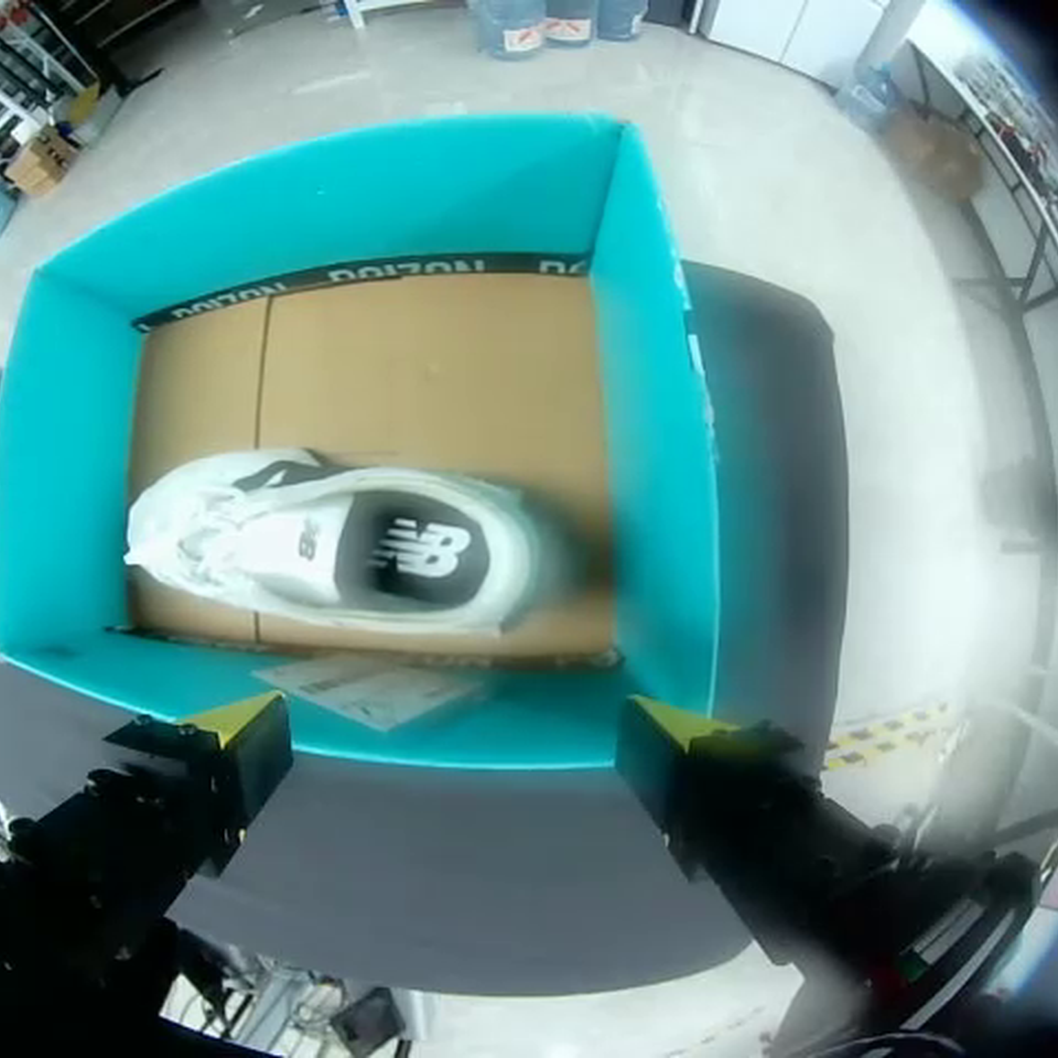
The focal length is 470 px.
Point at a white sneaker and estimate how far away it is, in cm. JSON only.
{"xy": [380, 549], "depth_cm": 25.4}
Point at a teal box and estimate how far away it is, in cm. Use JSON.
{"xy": [532, 186], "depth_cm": 20.5}
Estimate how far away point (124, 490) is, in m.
0.332
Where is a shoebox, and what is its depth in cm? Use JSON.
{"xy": [439, 296], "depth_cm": 30.6}
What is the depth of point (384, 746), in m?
0.164
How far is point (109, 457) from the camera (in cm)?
31.0
